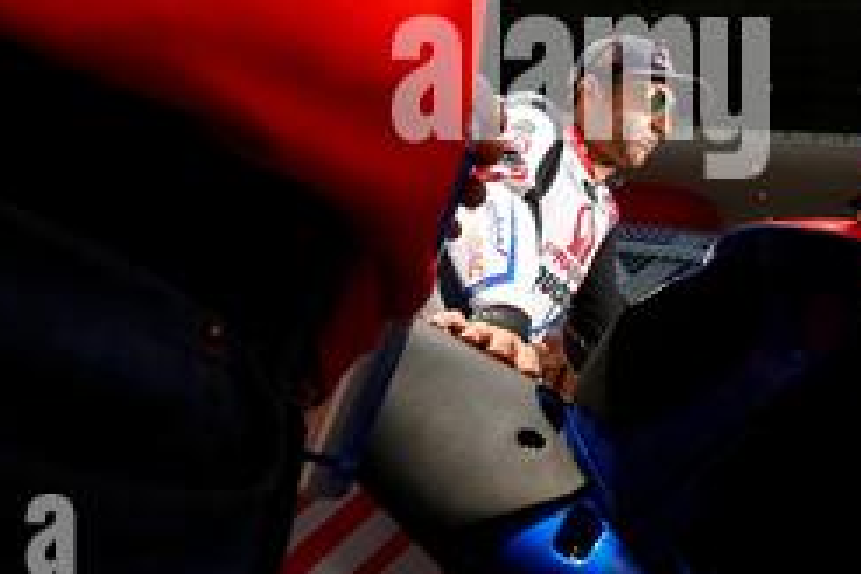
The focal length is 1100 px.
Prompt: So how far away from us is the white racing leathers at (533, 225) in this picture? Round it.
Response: Somewhere near 2.3 m.

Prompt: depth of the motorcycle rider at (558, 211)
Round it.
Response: Somewhere near 2.4 m.

